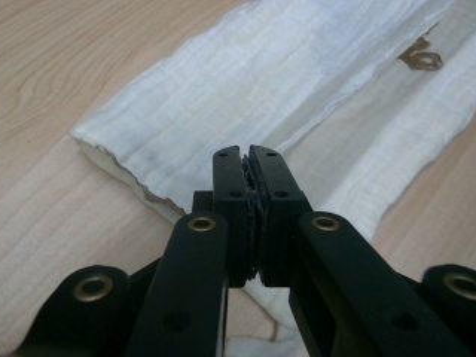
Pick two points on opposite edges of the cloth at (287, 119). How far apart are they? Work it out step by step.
True size ≈ 22.8 cm
Opposite edges: (87, 119), (469, 119)
Apparent size = 469 − 87 = 382 px
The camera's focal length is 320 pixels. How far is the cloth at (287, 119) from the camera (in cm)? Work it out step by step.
Distance = focal length × true size / apparent size = 320 × 22.8 / 382 = 19.1 cm
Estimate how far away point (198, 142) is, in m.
0.17
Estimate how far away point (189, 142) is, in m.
0.17
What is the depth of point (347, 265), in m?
0.06
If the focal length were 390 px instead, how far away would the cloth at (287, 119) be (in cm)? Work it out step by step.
Distance = focal length × true size / apparent size = 390 × 22.8 / 382 = 23.3 cm
